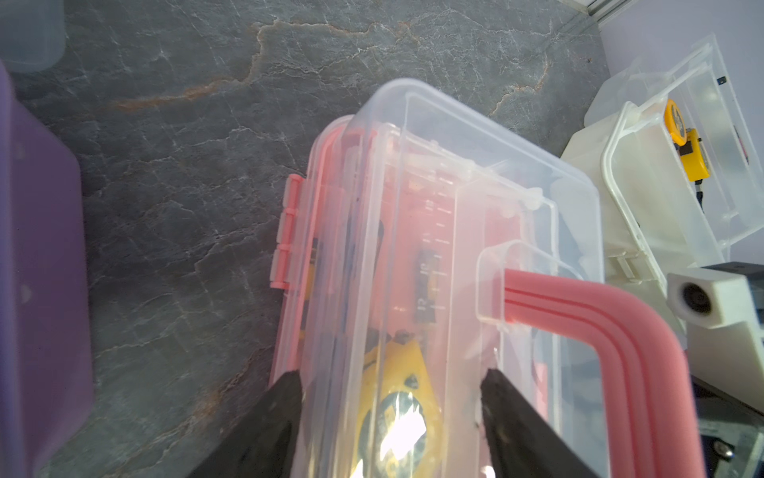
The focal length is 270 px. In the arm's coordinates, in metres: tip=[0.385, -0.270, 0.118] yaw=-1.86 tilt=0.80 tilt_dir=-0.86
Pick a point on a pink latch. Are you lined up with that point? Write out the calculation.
Pink latch: pixel (279, 266)
Going straight down, the gripper lands at: (310, 339)
Offset right in the picture: about -0.026 m
Offset up in the picture: about 0.045 m
Picture right, in the arm's axes = (cos(yaw), sin(yaw)) = (cos(-1.86), sin(-1.86)) = (-0.285, -0.958)
Picture up, in the arm's axes = (-sin(yaw), cos(yaw)) = (0.958, -0.285)
Move = offset right * picture right + offset up * picture up = -0.026 * (-0.285, -0.958) + 0.045 * (0.958, -0.285) = (0.051, 0.012) m
Target = tip + move = (0.385, -0.270) + (0.051, 0.012) = (0.436, -0.258) m
Distance to move = sqrt(0.051^2 + 0.012^2) = 0.052 m
Lined up (within 0.02 m)? 0.052 >= 0.02, so no
